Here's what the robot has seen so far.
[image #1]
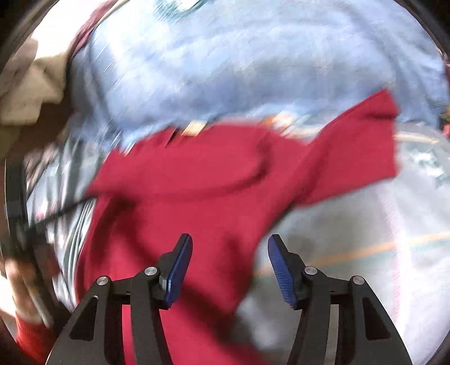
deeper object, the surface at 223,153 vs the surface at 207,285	surface at 223,153
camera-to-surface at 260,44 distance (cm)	23
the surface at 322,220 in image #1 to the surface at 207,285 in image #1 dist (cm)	13
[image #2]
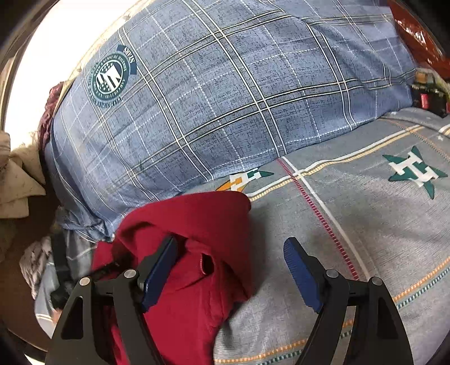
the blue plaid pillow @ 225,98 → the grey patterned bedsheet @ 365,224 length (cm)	27
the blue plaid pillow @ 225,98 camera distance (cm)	25
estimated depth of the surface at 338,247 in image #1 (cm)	13
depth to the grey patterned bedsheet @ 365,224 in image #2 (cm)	14
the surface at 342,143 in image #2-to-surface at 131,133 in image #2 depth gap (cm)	5
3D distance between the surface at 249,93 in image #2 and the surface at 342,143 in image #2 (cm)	18
